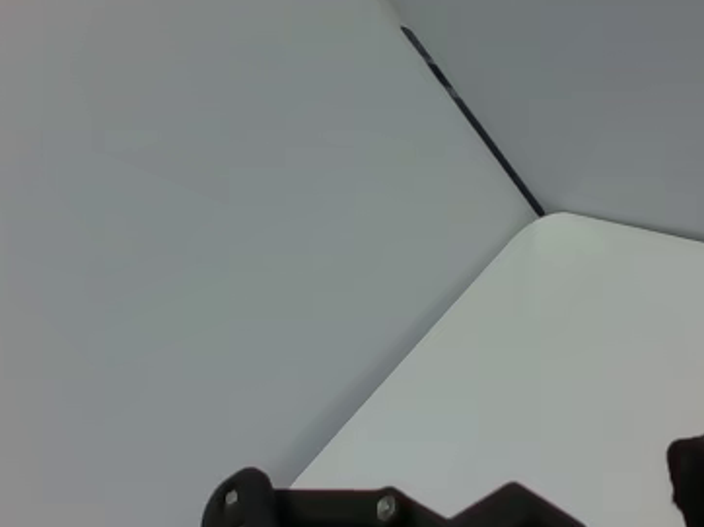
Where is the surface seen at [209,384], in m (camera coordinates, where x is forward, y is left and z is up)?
(0.659, 0.079, -0.067)

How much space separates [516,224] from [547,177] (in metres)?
0.056

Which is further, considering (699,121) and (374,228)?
(374,228)

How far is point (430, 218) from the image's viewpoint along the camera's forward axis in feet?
2.310

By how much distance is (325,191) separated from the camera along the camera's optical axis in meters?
0.670

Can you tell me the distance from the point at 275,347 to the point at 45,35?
8.38 inches

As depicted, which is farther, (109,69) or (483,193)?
(483,193)

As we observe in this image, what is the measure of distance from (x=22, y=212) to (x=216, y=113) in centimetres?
11.4

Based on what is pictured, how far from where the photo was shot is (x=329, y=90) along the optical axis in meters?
0.661

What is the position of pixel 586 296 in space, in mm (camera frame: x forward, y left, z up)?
(630, -125, -18)

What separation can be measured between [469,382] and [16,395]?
23.7 cm

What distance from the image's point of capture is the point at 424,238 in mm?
704

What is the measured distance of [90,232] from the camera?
0.611 meters

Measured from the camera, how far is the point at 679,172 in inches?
22.20

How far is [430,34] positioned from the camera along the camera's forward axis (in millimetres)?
657

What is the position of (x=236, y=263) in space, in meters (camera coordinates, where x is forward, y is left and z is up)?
(0.652, 0.064, 0.000)

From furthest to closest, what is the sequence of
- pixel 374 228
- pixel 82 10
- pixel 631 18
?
pixel 374 228 > pixel 82 10 > pixel 631 18

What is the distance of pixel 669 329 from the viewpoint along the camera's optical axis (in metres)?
0.570

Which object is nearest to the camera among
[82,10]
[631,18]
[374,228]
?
[631,18]

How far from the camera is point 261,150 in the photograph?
0.647 m

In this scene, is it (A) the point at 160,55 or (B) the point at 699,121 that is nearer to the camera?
(B) the point at 699,121

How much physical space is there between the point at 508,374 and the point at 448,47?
0.184 metres

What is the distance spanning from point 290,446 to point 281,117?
0.626 feet
